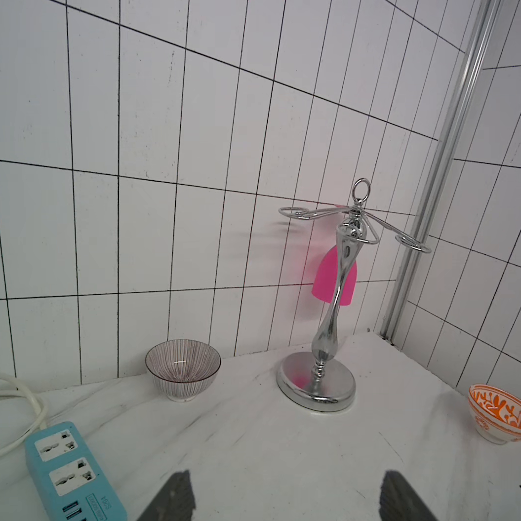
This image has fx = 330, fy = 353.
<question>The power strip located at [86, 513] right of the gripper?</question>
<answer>No.</answer>
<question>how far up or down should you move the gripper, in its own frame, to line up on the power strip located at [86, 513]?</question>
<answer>21.5 cm down.</answer>
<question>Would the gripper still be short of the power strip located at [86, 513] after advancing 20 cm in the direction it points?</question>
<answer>No.</answer>
